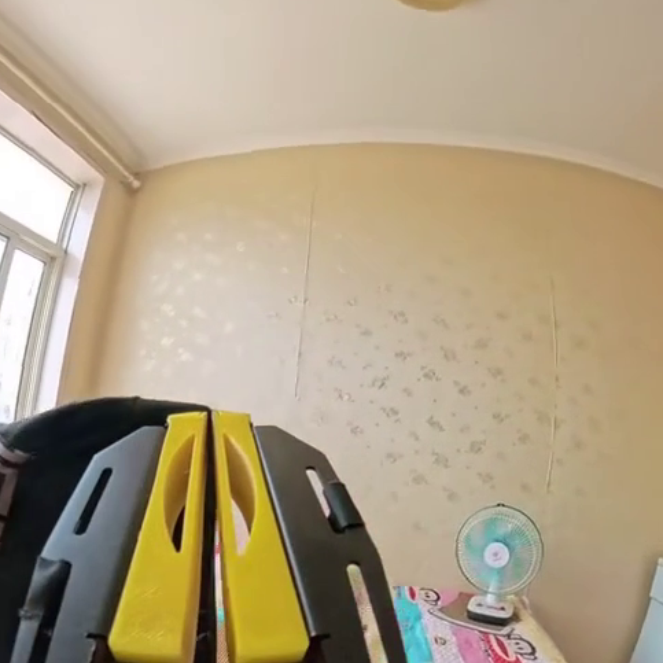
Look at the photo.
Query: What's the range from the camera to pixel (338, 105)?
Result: 212.5 centimetres
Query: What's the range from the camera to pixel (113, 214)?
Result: 232.9 centimetres
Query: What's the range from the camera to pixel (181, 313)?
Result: 218.3 centimetres
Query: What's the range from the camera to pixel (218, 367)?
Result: 205.8 centimetres
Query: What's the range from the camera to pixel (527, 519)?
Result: 137.2 centimetres
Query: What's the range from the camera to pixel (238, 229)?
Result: 227.9 centimetres
